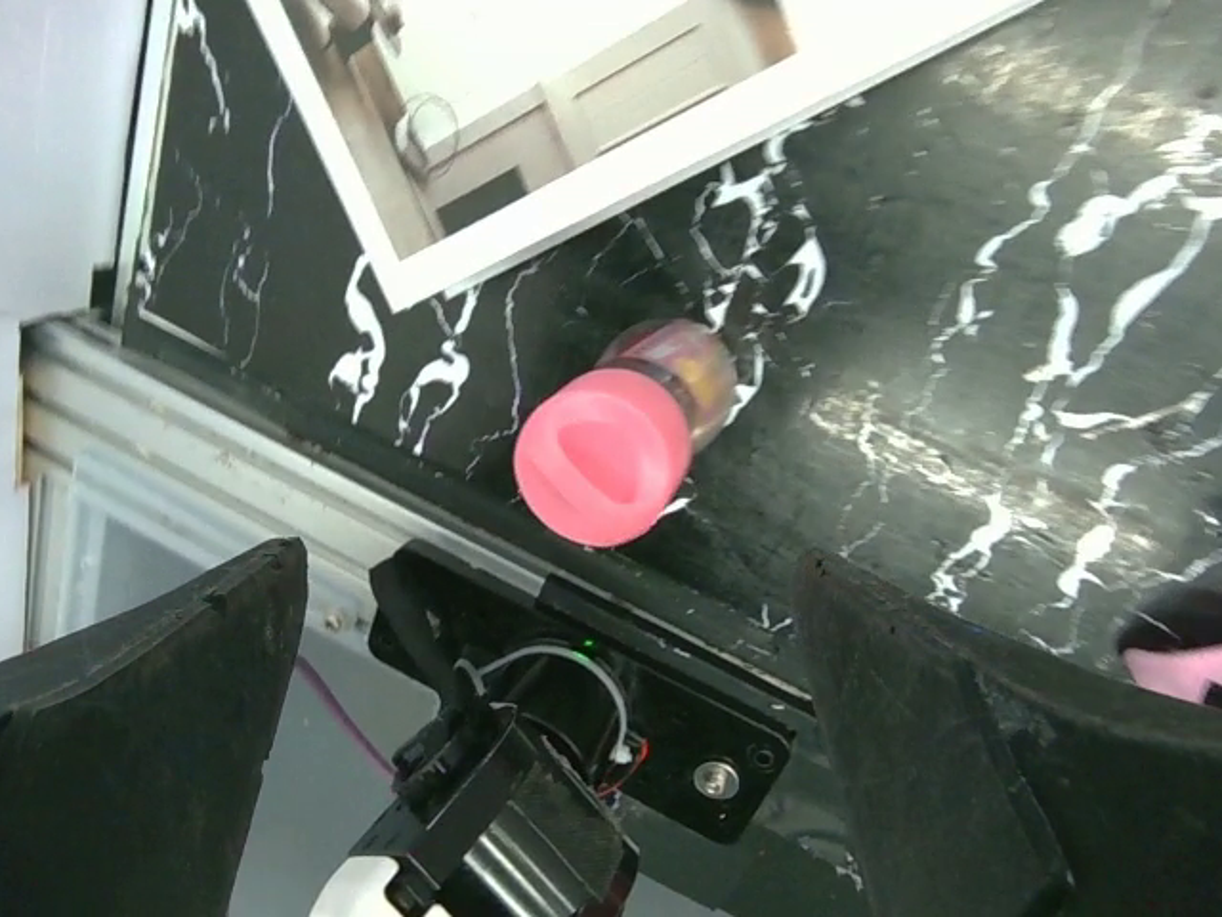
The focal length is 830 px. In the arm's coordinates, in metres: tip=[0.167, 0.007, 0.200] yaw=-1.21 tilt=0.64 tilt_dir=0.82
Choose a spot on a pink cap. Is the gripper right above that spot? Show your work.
Pink cap: at (602, 457)
Going straight down, the gripper lands at: (625, 467)
Offset right in the image ≈ -0.006 m
Offset up in the image ≈ 0.002 m
Image right, in the arm's axes = (cos(yaw), sin(yaw)) = (cos(-1.21), sin(-1.21)) = (0.353, -0.936)
Image up, in the arm's axes = (-sin(yaw), cos(yaw)) = (0.936, 0.353)
Move = offset right · image right + offset up · image up = -0.006 · (0.353, -0.936) + 0.002 · (0.936, 0.353) = (0.000, 0.006) m
New position = tip + move = (0.167, 0.007) + (0.000, 0.006) = (0.167, 0.013) m
Length of the move = √(0.000² + 0.006²) = 0.006 m
Lined up (within 0.02 m)? 0.006 < 0.02, so yes
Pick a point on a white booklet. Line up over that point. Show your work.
White booklet: at (585, 96)
Going straight down, the gripper lands at: (625, 467)
Offset right in the image ≈ -0.037 m
Offset up in the image ≈ 0.095 m
Image right, in the arm's axes = (cos(yaw), sin(yaw)) = (cos(-1.21), sin(-1.21)) = (0.353, -0.936)
Image up, in the arm's axes = (-sin(yaw), cos(yaw)) = (0.936, 0.353)
Move = offset right · image right + offset up · image up = -0.037 · (0.353, -0.936) + 0.095 · (0.936, 0.353) = (0.076, 0.068) m
New position = tip + move = (0.167, 0.007) + (0.076, 0.068) = (0.243, 0.075) m
Length of the move = √(0.076² + 0.068²) = 0.102 m
Lined up before moving (within 0.02 m)? 0.102 ≥ 0.02, so no
